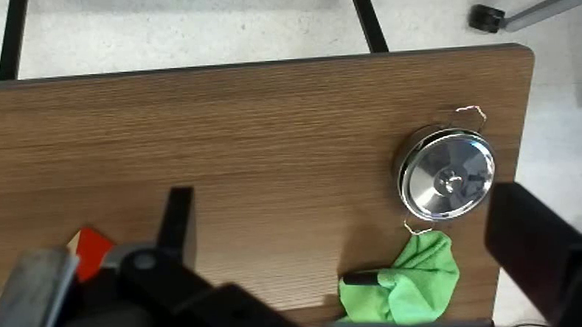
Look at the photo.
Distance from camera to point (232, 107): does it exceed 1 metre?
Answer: no
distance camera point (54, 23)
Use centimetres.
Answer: roughly 114.4 centimetres
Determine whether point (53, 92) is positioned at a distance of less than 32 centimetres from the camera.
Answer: no
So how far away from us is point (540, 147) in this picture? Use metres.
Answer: roughly 1.586 metres
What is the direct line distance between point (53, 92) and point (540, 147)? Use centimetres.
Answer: roughly 143.9 centimetres
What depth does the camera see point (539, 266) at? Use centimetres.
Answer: roughly 13.9 centimetres
